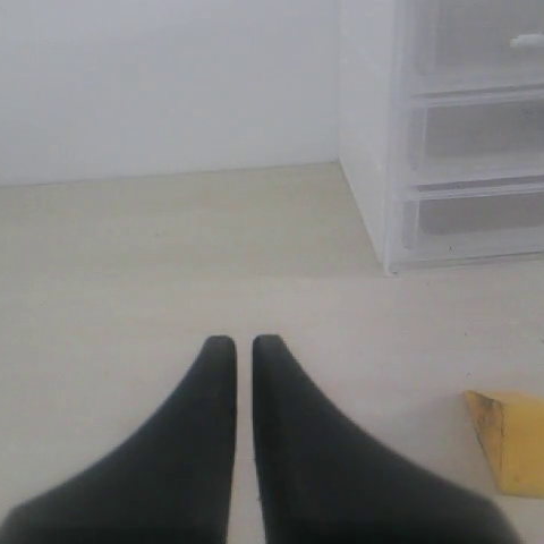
(1) Is the yellow sponge located at 523,430 left or right of the robot hand?
Solution: Right, judging by the image.
(2) What distance is the yellow sponge located at 523,430 from the camera at (inches)?
Solution: About 11.1 inches.
(3) on the wrist cam picture how far up or down is the yellow sponge located at 523,430 from where the fingers aim
Report lengths in inches.
Solution: Looks like 4.5 inches down.
